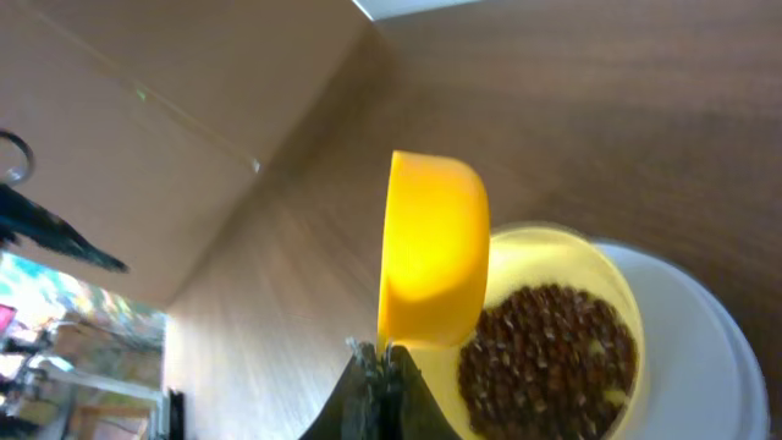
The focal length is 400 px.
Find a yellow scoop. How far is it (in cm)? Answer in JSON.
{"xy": [435, 234], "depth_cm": 10.8}
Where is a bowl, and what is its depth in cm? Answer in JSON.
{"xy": [541, 254], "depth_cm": 21.0}
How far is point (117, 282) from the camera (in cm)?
85.0
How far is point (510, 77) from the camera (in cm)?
42.9
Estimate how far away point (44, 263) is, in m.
0.78
